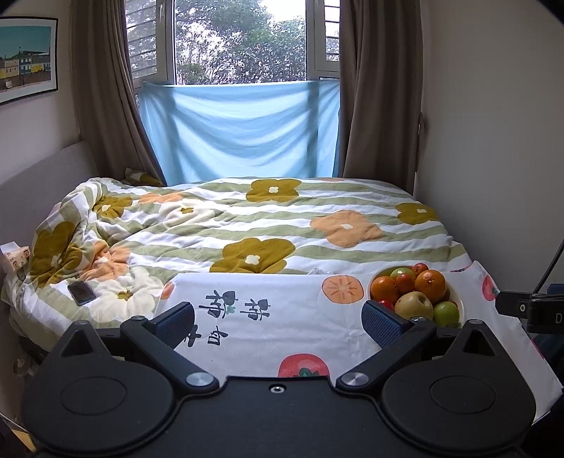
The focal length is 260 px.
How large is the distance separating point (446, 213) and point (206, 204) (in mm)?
1266

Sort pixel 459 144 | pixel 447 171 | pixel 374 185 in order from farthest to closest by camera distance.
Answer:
pixel 374 185
pixel 447 171
pixel 459 144

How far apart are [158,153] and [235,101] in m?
0.638

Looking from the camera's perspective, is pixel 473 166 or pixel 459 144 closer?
pixel 473 166

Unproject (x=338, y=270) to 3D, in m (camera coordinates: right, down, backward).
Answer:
(0.198, 0.083, -0.831)

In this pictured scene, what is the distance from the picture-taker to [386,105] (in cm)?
133.8

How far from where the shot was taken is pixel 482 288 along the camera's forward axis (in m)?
0.455

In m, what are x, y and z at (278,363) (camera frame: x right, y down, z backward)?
(0.002, 0.181, -0.370)

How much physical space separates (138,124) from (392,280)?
1.706 metres

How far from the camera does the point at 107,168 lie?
59.43 inches

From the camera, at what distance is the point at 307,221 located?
1.087 m

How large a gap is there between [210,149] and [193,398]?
1.768m

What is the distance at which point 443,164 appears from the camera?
117.9cm

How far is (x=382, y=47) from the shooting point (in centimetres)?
110.1

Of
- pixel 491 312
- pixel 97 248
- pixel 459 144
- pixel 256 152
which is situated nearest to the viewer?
pixel 491 312

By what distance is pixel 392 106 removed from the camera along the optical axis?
1343 millimetres

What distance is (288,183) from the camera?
1.379m

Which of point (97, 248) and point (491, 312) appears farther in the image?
point (97, 248)

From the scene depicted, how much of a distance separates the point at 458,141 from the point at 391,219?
0.578 m

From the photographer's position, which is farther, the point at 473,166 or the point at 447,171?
the point at 447,171

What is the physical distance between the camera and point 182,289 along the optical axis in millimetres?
505

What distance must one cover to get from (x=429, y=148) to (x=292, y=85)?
92.7cm

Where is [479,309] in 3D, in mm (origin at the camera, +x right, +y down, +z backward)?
(424, 136, -420)
